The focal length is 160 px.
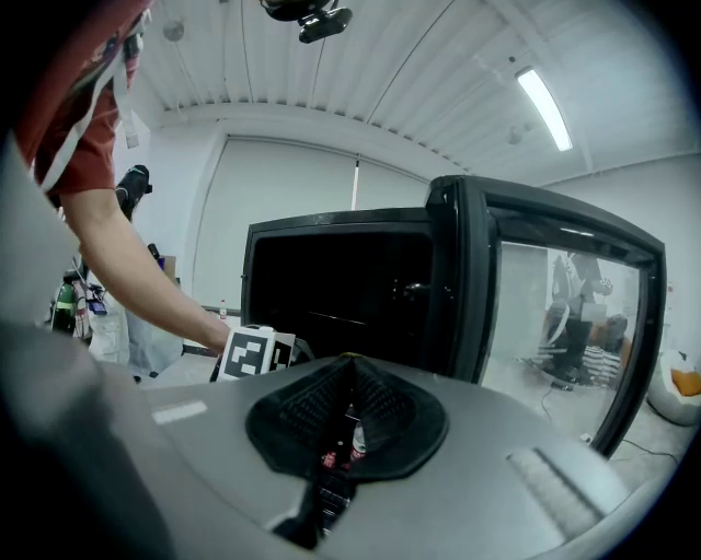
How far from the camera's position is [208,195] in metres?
1.40

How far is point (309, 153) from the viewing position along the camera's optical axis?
1723 millimetres

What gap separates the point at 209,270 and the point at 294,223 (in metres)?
1.89

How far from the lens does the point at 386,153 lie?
6.061ft

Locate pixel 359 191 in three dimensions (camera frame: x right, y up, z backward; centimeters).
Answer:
(8.6, 106.5, -194.7)

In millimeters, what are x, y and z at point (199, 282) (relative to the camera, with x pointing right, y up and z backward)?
(-1675, -70, -1427)

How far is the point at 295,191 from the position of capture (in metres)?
1.71

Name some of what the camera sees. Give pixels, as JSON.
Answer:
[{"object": "door", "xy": [547, 317]}]

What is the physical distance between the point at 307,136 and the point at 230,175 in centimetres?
101.9

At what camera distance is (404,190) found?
2.13m

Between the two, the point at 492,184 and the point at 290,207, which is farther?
the point at 290,207

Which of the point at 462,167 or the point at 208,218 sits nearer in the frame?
the point at 208,218

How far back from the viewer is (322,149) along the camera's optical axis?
1.76m

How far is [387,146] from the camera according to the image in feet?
5.69

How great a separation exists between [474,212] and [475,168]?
319.8 centimetres

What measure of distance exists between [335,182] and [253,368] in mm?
2110

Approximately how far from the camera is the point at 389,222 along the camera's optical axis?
7.76 inches
